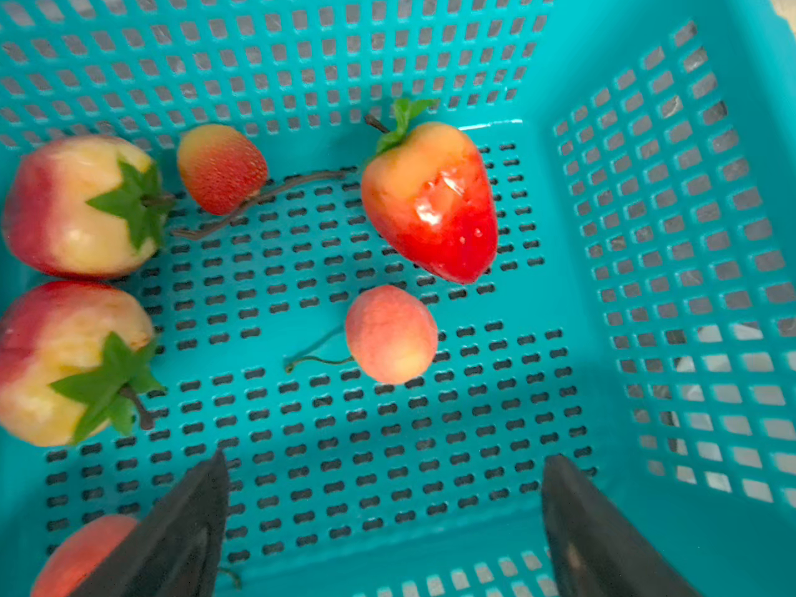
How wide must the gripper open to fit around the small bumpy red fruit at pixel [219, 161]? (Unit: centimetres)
~3.6 centimetres.

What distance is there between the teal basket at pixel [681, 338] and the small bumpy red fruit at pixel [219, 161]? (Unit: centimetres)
~21.5 centimetres.

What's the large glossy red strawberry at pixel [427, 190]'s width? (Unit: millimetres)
~75 millimetres.

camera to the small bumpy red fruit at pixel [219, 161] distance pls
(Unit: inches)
~7.6 inches.

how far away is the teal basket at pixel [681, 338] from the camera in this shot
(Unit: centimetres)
~18.0 centimetres.

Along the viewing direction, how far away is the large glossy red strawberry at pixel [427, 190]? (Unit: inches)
~7.1 inches.

